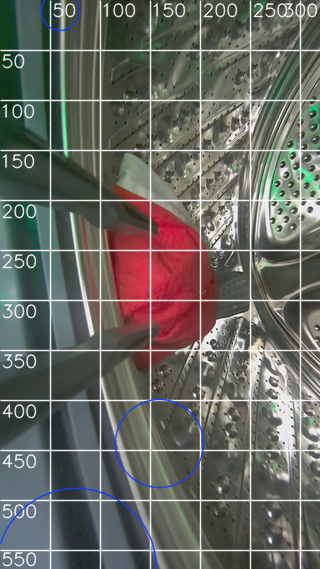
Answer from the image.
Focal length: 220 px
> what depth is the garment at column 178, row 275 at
14.7 cm or so.
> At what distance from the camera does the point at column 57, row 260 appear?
Close to 12.9 cm.
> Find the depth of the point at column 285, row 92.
I'd estimate 25.4 cm.
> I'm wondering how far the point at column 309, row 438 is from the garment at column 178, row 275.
approx 28.6 cm
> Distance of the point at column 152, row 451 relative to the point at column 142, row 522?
I'd say 3.2 cm.
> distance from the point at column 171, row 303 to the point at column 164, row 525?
Straight line: 11.6 cm.
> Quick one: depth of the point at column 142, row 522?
Approximately 9.9 cm.
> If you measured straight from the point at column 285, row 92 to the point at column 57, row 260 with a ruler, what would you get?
~32.8 cm
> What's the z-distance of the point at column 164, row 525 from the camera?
About 10.2 cm.
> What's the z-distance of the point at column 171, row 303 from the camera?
The depth is 14.6 cm.
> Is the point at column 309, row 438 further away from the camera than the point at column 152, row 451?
Yes.
